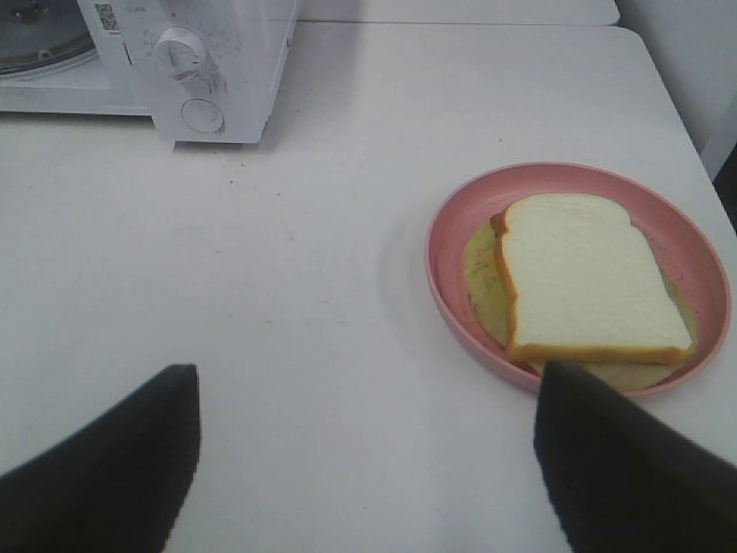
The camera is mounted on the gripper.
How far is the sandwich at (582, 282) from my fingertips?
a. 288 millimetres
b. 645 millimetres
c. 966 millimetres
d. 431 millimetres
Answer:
a
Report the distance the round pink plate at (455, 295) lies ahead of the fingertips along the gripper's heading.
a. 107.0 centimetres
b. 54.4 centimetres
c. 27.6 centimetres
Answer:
c
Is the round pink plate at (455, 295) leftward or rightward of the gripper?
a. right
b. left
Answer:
a
